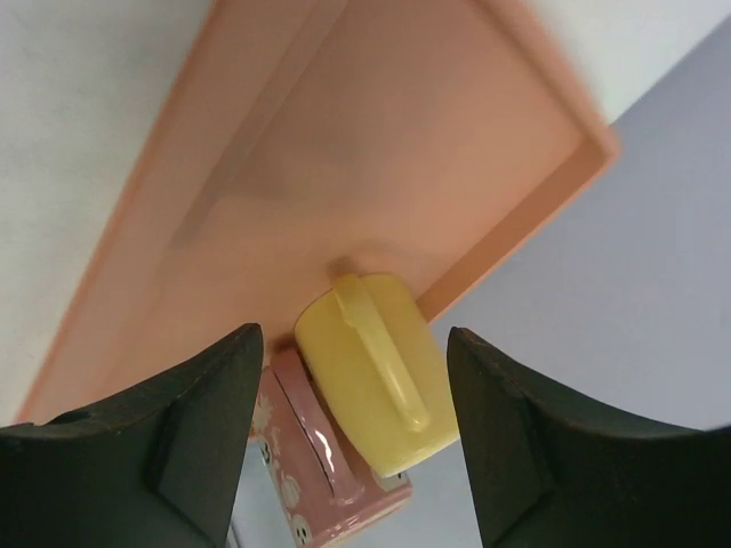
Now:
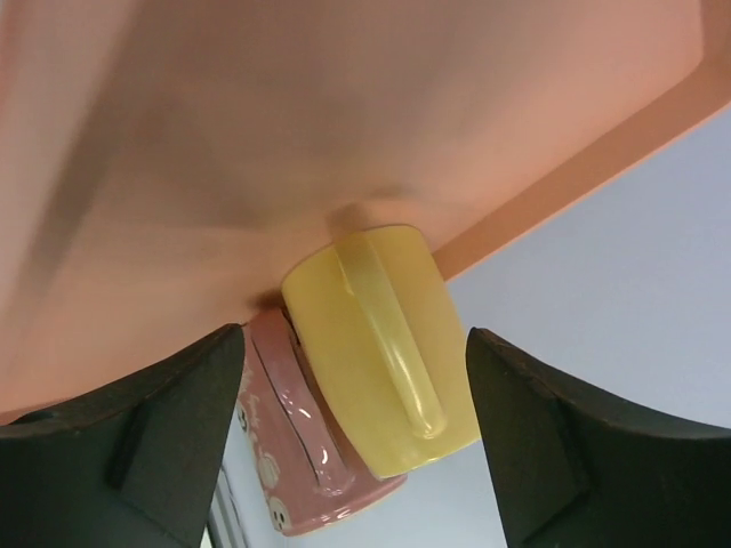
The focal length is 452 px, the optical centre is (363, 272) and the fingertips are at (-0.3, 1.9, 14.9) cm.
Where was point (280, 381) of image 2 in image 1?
[298, 406]
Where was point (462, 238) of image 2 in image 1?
[435, 285]
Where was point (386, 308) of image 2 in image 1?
[376, 330]
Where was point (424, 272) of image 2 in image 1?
[406, 310]
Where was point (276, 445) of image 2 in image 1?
[297, 467]
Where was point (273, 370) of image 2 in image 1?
[292, 400]
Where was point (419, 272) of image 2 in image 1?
[402, 310]
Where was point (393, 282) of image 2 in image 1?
[382, 316]
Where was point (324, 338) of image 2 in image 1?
[331, 362]
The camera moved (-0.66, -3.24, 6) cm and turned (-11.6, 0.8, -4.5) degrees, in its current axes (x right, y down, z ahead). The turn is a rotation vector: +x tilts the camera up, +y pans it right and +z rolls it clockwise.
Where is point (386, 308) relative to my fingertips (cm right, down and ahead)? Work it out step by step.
Same point in image 1: (376, 330)
Lens distortion: small
With the camera's turn undone = (376, 330) rotated by (11.6, -0.8, 4.5) degrees = (369, 239)
Shift in y = 239 - 308 = -69 px
Pixels from centre = 239 - 272 = -33 px
Depth = (focal length * move down - pixels from centre * move ahead) / shift = (452 * (-3.24) - (-33) * 6) / (-69) = (-1464.48 - (-198)) / (-69) = -1266.48 / (-69) = 18.4 cm
Right of the camera = (x - centre x) * depth / focal length = (386 - 363) * 18.4 / 452 = 0.9 cm
Down from the camera = (y - centre y) * depth / focal length = (308 - 272) * 18.4 / 452 = 1.5 cm
Offset = (right, down, depth) - fingertips = (0.9, 1.5, 18.4) - (-0.3, 1.9, 14.9) = (1.2, -0.4, 3.5) cm
Is that point where the fingertips would close? no
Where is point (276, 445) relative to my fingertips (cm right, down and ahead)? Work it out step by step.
Same point in image 1: (297, 467)
Lens distortion: small
With the camera's turn undone = (297, 467) rotated by (11.6, -0.8, 4.5) degrees = (284, 361)
Shift in y = 361 - 445 = -84 px
Pixels from centre = 361 - 272 = 89 px
Depth = (focal length * move down - pixels from centre * move ahead) / shift = (452 * (-3.24) - 89 * 6) / (-84) = (-1464.48 - 534) / (-84) = -1998.48 / (-84) = 23.8 cm
Right of the camera = (x - centre x) * depth / focal length = (276 - 363) * 23.8 / 452 = -4.6 cm
Down from the camera = (y - centre y) * depth / focal length = (445 - 272) * 23.8 / 452 = 9.1 cm
Offset = (right, down, depth) - fingertips = (-4.6, 9.1, 23.8) - (-0.3, 1.9, 14.9) = (-4.3, 7.2, 8.9) cm
Is that point where the fingertips would close? no
